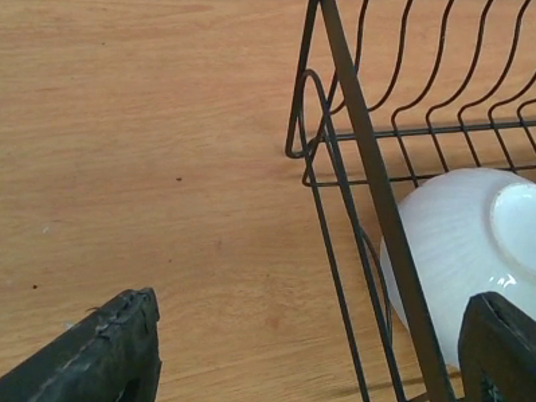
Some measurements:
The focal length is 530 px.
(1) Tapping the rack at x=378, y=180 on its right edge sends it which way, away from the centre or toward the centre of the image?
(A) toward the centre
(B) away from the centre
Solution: A
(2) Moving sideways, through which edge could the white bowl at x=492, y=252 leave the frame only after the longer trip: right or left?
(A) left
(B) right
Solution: A
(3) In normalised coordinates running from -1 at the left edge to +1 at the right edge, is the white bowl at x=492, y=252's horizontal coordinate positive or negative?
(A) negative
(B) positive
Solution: B
